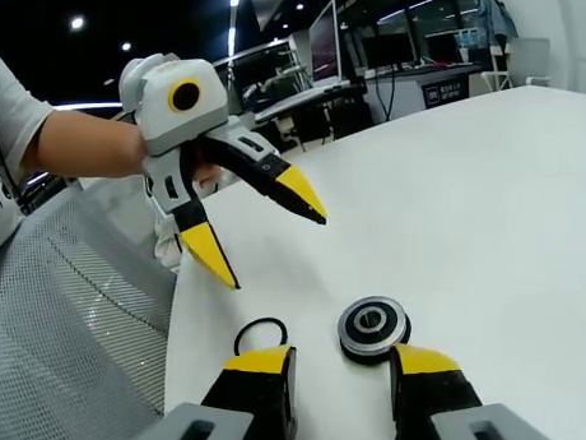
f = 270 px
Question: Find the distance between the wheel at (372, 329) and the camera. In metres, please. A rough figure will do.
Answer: 0.14

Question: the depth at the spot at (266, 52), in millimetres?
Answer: 3853

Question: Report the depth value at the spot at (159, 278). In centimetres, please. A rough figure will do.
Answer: 31

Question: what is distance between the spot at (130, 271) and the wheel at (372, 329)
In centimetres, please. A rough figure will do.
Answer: 27

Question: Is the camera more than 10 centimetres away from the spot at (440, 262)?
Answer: yes

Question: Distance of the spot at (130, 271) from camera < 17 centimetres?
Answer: no

